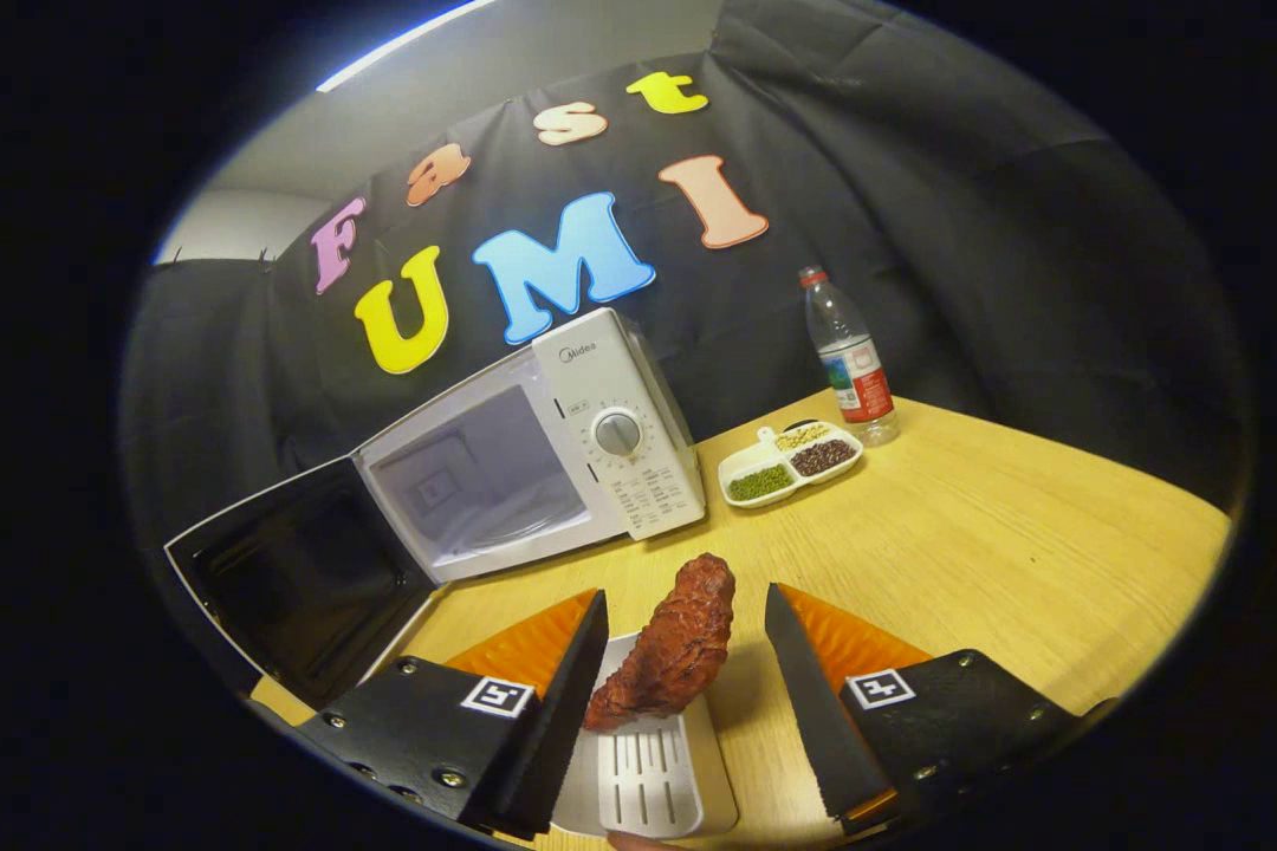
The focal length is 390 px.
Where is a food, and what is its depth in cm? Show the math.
Position in the image: (771, 480)
Edges: (729, 494), (788, 473)
Apparent span = √((788 − 729)² + (494 − 473)²) = 63 px
Actual span ≈ 6.7 cm
Distance from the camera = focal length × actual span / apparent span = 390 × 6.7 / 63 = 41.5 cm
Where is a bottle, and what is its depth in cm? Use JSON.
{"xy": [834, 320], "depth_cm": 35.8}
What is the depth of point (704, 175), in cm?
69.3
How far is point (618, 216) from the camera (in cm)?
70.6
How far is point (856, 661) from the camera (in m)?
0.080
